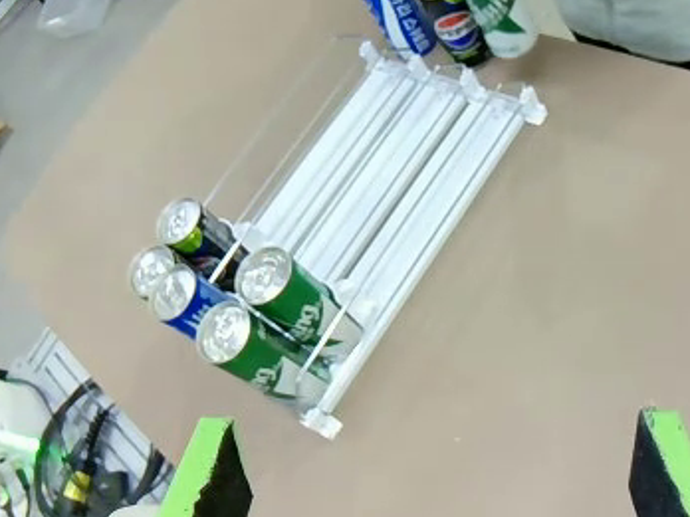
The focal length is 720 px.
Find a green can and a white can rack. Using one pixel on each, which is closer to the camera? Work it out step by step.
Green can: pixel (270, 282), depth ~ 54.4 cm
White can rack: pixel (363, 199), depth ~ 73.2 cm
Compare the depths: 54.4 < 73.2
Answer: green can
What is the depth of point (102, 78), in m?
2.809
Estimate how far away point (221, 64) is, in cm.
95.9
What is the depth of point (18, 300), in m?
2.300
